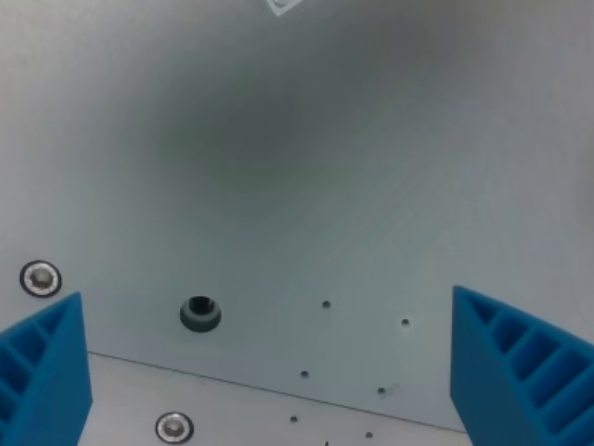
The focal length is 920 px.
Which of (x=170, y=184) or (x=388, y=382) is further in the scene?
(x=388, y=382)

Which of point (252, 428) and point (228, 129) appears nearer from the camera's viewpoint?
point (228, 129)

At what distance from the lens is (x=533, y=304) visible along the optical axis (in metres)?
0.41

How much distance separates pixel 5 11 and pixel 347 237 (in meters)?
0.16

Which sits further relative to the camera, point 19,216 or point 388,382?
point 388,382

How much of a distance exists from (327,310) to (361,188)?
5.8 centimetres

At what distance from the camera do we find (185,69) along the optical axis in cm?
36.3

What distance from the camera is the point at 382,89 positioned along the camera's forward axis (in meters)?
0.37

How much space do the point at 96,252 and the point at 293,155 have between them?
3.68 inches

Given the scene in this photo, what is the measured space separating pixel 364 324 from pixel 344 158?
7.7 cm

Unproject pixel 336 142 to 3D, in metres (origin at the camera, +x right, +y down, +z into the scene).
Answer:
(0.016, -0.032, 0.377)

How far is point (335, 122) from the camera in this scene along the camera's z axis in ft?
1.23

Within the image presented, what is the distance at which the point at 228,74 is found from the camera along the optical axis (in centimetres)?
36.5

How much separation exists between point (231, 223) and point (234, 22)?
0.08 metres

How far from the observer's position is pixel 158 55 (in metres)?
0.36

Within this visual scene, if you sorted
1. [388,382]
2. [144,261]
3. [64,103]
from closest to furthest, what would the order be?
[64,103] → [144,261] → [388,382]

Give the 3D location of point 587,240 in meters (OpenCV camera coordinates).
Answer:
(0.122, 0.008, 0.397)

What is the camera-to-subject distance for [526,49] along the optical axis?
36.7 centimetres

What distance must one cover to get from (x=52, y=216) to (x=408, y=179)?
0.15 meters

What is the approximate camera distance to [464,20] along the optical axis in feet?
1.19

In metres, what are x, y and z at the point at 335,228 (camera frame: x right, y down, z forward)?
(0.016, 0.002, 0.390)

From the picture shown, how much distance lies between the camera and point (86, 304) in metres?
0.40

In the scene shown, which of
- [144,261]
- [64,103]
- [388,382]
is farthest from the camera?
[388,382]
